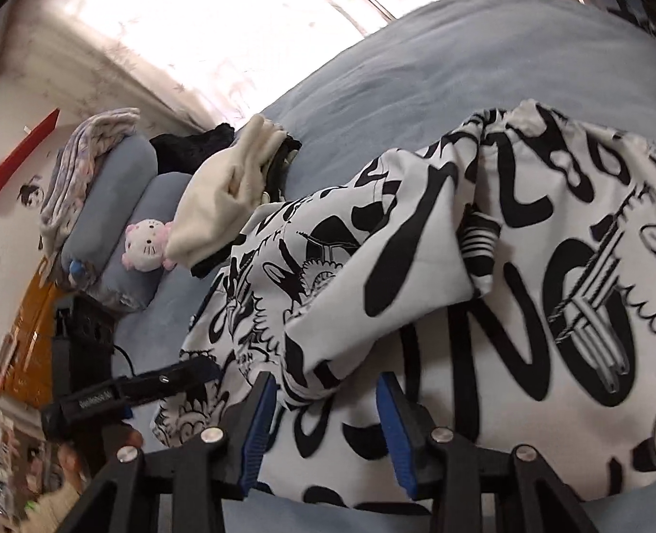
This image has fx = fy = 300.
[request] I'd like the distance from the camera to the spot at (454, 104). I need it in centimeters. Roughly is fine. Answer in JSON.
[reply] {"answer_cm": 34}
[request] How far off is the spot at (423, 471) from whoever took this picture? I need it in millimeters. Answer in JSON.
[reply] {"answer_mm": 61}
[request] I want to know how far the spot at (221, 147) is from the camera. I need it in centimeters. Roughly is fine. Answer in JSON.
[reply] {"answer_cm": 115}
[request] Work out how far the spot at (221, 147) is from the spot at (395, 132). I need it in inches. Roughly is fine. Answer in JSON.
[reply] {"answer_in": 39}
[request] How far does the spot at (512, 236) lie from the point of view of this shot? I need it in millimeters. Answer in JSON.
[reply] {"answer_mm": 185}
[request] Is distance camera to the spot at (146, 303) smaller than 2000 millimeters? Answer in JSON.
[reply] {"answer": true}
